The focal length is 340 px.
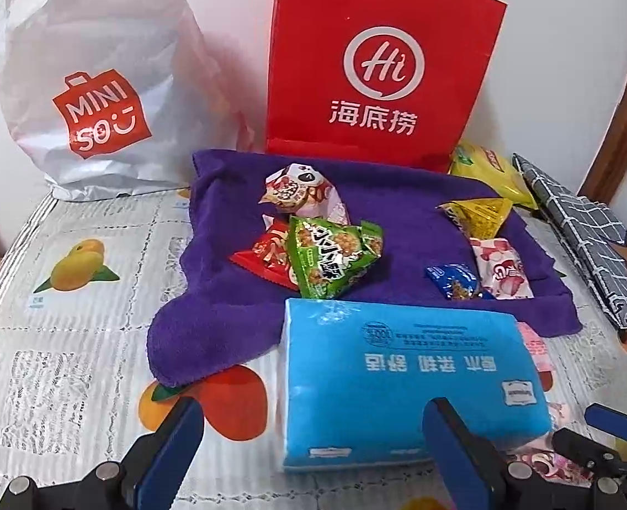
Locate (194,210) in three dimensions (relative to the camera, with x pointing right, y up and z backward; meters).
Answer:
(-0.105, 0.041, -0.286)

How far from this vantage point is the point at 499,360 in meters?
0.17

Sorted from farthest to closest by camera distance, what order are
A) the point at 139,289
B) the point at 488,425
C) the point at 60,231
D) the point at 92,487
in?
1. the point at 60,231
2. the point at 139,289
3. the point at 488,425
4. the point at 92,487

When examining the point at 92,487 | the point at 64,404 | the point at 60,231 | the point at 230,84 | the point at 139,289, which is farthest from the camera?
the point at 230,84

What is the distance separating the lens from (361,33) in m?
0.28

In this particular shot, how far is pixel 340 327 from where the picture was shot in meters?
0.17

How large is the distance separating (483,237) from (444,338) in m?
0.20

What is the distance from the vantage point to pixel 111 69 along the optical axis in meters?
0.23

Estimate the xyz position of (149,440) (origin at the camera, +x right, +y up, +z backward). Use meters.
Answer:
(-0.046, -0.049, -0.075)

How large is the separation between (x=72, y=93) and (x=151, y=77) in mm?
84

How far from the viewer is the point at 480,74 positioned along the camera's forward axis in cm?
30.8

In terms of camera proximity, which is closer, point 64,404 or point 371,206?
point 64,404

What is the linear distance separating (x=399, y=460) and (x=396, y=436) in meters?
0.03

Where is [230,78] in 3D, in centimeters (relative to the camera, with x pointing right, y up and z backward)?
(-10.8, 23.9, -40.1)

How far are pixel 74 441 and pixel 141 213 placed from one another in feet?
0.75

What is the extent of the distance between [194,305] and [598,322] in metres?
0.42

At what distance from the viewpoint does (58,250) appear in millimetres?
265

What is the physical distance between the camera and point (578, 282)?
34.0 cm

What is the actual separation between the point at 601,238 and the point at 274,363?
586mm

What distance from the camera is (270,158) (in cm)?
35.0

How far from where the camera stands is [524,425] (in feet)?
0.46

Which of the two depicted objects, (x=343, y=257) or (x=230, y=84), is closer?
(x=343, y=257)

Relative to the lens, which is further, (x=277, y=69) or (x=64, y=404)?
(x=277, y=69)
